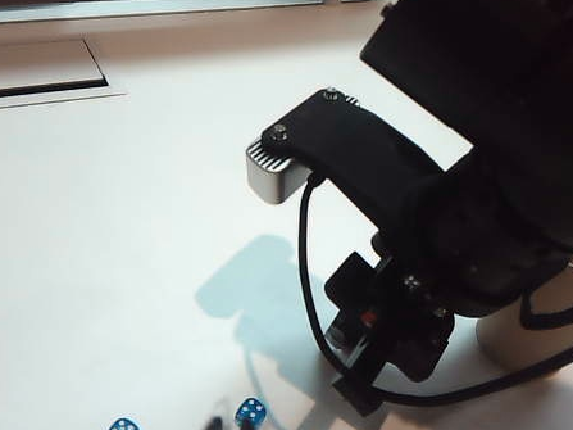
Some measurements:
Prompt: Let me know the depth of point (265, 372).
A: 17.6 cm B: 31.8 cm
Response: B: 31.8 cm

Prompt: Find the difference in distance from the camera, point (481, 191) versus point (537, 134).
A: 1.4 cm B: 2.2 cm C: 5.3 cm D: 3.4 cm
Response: D: 3.4 cm

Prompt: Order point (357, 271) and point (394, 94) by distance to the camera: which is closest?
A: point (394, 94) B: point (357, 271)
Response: B: point (357, 271)

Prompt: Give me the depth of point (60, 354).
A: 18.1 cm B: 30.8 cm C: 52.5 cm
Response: B: 30.8 cm

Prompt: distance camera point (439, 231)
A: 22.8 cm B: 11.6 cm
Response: A: 22.8 cm

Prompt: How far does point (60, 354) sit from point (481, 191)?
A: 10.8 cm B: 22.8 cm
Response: B: 22.8 cm

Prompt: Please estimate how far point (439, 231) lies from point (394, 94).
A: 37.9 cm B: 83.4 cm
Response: A: 37.9 cm

